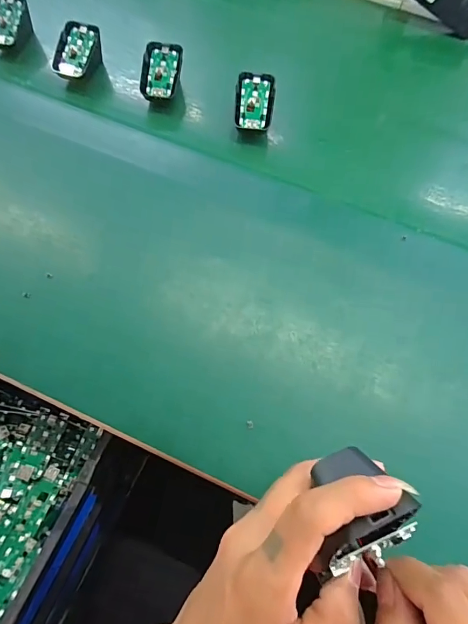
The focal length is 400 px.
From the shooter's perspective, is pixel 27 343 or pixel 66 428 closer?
pixel 27 343

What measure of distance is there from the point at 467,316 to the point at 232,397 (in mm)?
233

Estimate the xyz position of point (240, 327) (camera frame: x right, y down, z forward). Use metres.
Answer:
(0.006, 0.014, 0.360)

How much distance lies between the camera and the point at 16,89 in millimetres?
466

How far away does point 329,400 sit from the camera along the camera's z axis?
333 mm

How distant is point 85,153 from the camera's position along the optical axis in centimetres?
43.7

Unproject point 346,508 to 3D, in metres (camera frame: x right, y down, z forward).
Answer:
(0.048, 0.083, 0.167)

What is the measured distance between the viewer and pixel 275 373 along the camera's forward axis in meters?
0.34

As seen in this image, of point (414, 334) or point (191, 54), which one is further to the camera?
point (191, 54)

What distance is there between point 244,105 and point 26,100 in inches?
10.01

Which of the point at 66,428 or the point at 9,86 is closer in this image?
the point at 66,428

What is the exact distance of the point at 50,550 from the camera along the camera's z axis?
0.34 metres

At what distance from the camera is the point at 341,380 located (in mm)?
342

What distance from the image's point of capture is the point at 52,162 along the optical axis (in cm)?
42.7

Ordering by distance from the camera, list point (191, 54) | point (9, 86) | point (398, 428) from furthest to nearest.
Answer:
point (191, 54) > point (9, 86) > point (398, 428)

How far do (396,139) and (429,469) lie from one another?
0.55m

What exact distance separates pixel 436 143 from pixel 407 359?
47.8cm

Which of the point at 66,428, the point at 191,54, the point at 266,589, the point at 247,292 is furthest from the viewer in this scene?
the point at 191,54

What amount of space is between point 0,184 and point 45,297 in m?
0.15

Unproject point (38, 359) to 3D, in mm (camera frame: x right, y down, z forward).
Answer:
(-169, 41, 343)

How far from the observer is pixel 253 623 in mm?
169

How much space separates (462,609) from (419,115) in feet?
2.22

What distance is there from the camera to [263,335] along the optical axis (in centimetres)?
35.7
